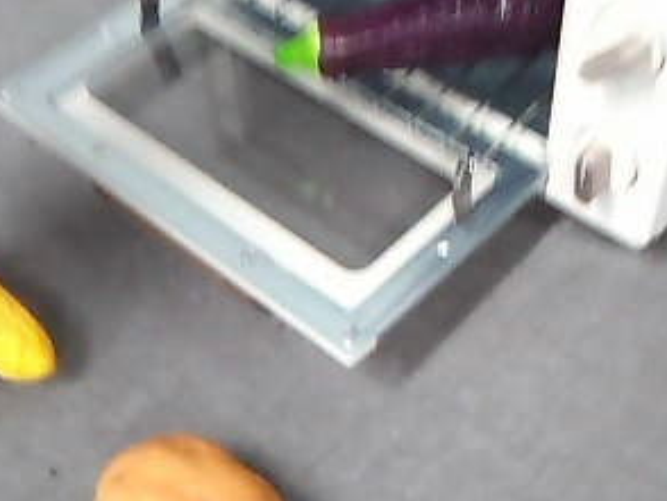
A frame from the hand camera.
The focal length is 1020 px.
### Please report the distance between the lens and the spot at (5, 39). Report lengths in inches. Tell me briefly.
The range from the camera to the spot at (5, 39) is 28.3 inches.

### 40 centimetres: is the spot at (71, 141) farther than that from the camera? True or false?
true

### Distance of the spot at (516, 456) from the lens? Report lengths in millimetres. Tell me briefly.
Seen from the camera, the spot at (516, 456) lies at a depth of 501 millimetres.

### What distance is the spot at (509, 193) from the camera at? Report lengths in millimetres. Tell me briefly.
Looking through the camera, the spot at (509, 193) is about 552 millimetres away.

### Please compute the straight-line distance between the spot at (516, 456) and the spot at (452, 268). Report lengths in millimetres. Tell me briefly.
The Euclidean distance from the spot at (516, 456) to the spot at (452, 268) measures 121 millimetres.

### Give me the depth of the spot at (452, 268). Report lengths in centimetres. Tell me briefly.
The range from the camera to the spot at (452, 268) is 57.5 centimetres.

